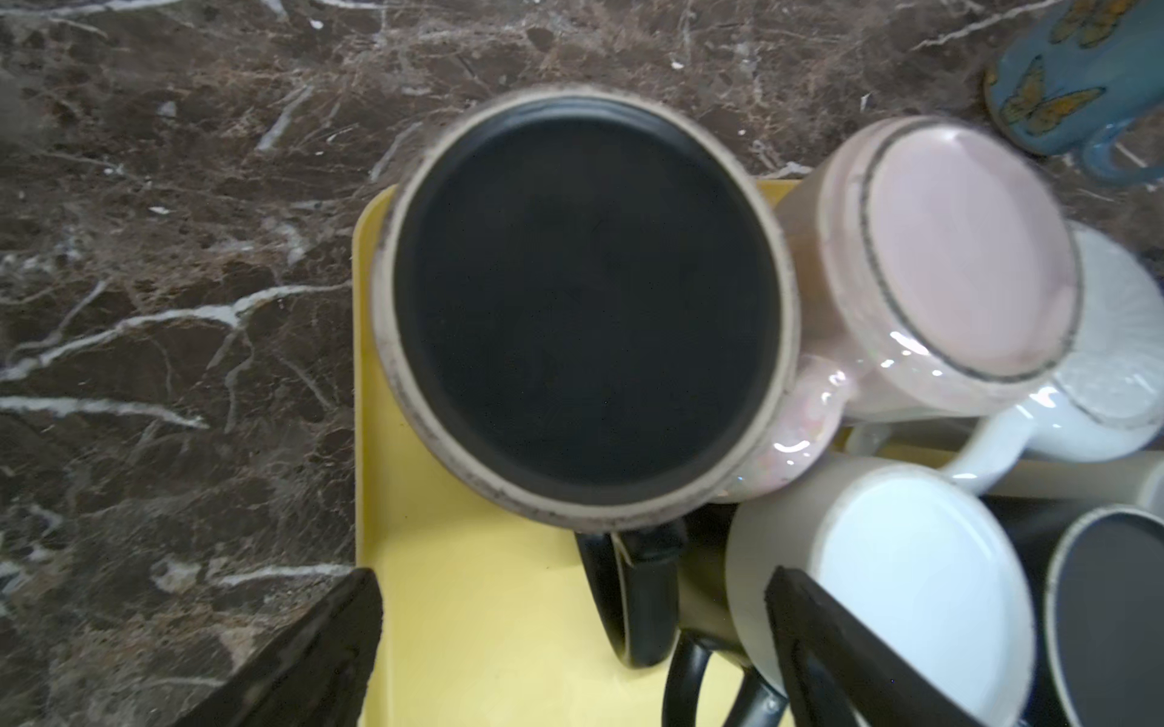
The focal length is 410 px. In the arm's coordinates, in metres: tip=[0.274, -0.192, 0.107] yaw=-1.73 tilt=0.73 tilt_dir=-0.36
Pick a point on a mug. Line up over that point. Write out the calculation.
Mug: at (931, 246)
Spot straight below the gripper: (535, 537)
Error right in the image ≈ 0.093 m
Error up in the image ≈ 0.081 m
Image right, in the arm's axes = (cos(yaw), sin(yaw)) = (cos(-1.73), sin(-1.73)) = (-0.159, -0.987)
Image up, in the arm's axes = (-sin(yaw), cos(yaw)) = (0.987, -0.159)
Move = error right * image right + error up * image up = 0.093 * (-0.159, -0.987) + 0.081 * (0.987, -0.159) = (0.065, -0.105) m
New position = tip + move = (0.274, -0.192) + (0.065, -0.105) = (0.339, -0.297) m
Length of the move = sqrt(0.065^2 + (-0.105)^2) = 0.123 m
Lined up before the move (within 0.02 m)? 0.123 >= 0.02, so no
